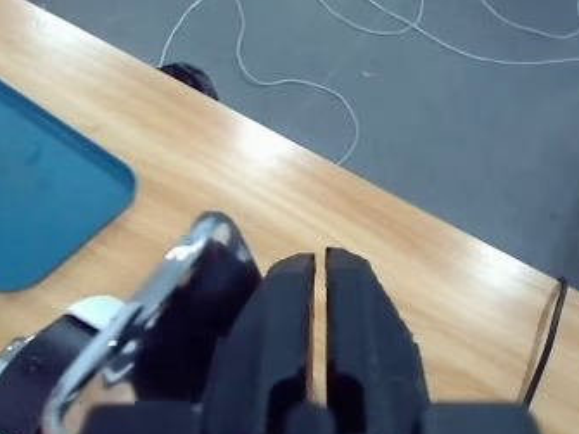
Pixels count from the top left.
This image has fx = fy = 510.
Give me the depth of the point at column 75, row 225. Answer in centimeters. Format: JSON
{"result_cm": 47.8}

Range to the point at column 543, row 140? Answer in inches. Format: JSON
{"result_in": 70.4}

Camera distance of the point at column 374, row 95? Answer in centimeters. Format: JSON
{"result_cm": 178.3}

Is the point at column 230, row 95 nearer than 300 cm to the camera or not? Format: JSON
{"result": true}

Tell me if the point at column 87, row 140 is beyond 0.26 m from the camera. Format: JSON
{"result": true}

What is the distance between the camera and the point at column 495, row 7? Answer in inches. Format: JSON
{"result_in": 87.4}

